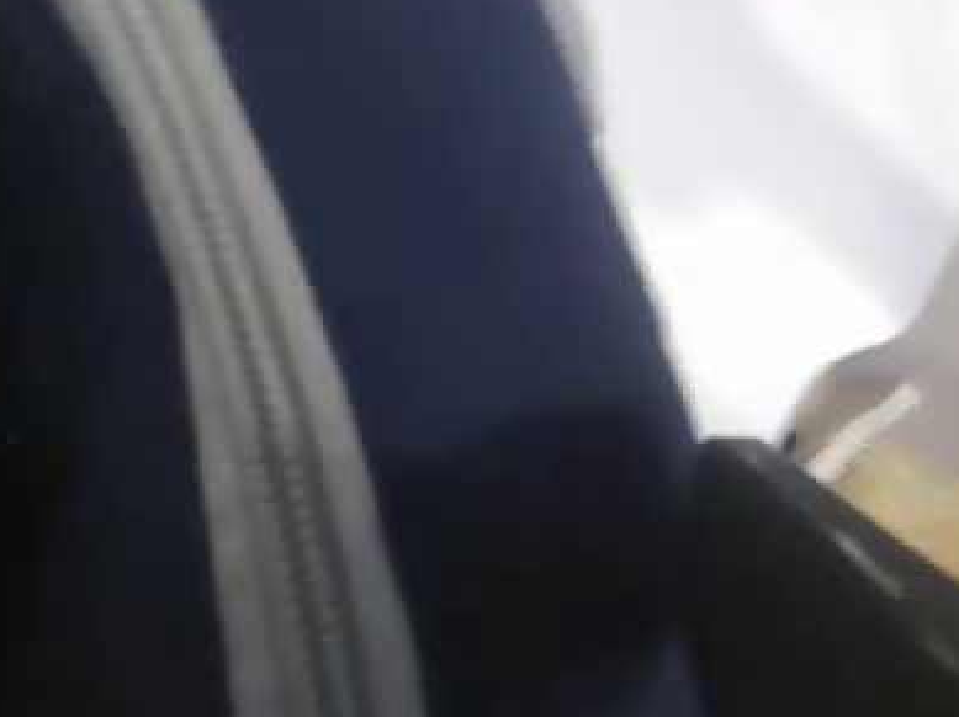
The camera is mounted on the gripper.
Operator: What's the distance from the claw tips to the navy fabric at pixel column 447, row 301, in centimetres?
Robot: 2.8
